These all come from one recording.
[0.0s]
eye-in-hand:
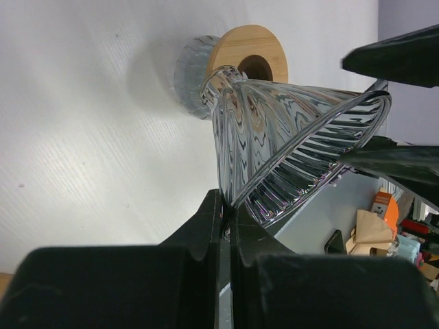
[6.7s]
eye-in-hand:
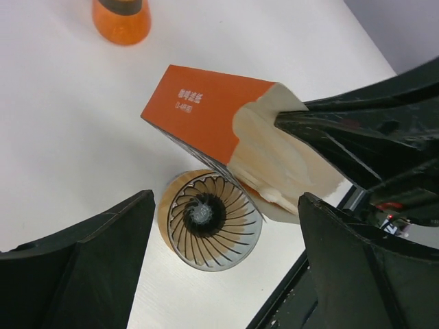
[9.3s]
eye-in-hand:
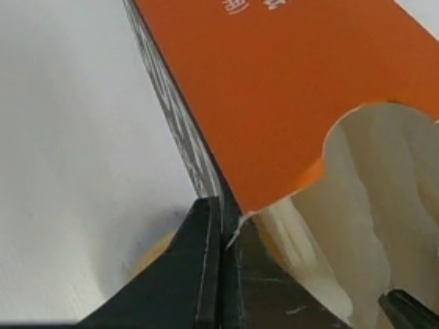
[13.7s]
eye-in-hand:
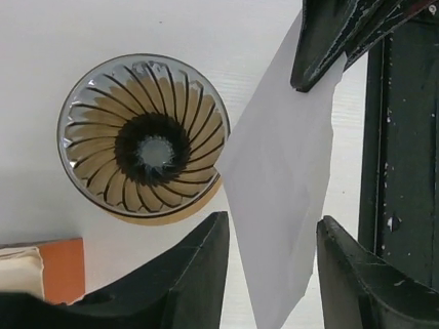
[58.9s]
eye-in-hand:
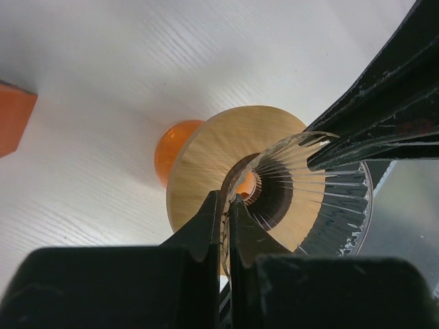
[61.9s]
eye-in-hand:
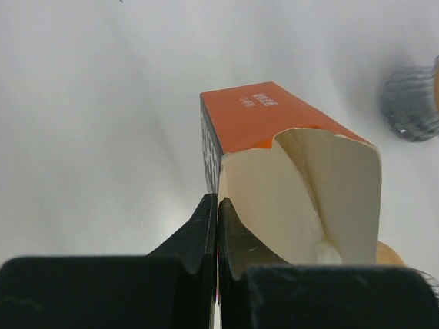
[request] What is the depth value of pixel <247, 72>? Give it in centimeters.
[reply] 39.9 cm
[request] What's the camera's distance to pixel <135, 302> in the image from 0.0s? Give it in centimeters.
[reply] 3.0 cm
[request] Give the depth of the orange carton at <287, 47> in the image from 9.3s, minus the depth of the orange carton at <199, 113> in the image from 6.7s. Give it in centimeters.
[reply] -3.7 cm
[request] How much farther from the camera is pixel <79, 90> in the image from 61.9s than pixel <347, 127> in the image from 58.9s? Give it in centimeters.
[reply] 24.1 cm
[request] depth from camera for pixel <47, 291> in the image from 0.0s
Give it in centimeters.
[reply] 3.1 cm
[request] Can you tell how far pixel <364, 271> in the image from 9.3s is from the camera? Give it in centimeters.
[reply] 17.4 cm
